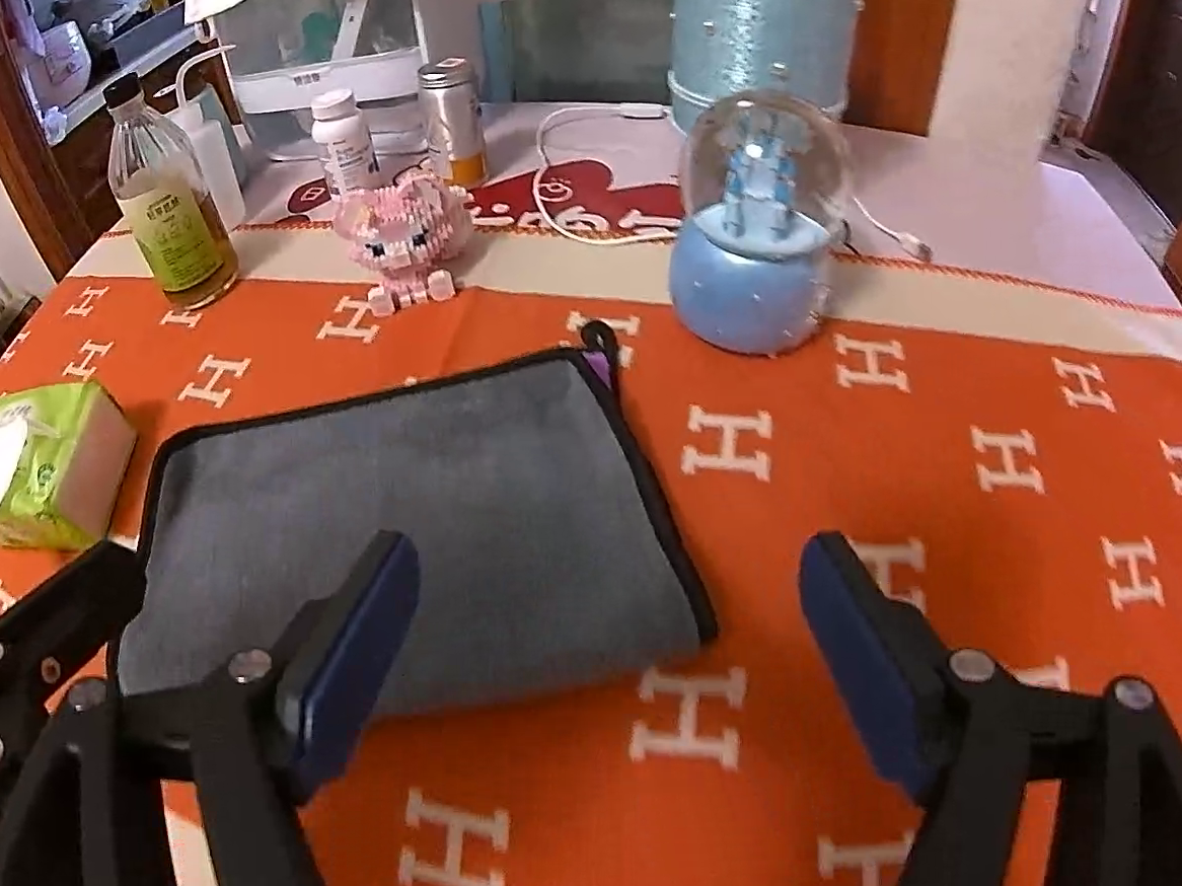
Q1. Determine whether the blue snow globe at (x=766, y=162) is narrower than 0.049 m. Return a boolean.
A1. False

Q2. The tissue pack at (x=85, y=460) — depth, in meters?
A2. That's 0.280 m.

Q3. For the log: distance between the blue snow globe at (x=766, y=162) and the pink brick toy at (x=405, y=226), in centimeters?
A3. About 22.8 cm.

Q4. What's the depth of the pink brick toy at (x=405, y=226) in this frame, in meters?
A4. Around 0.381 m.

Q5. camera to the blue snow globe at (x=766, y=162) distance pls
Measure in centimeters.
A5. About 30.9 cm.

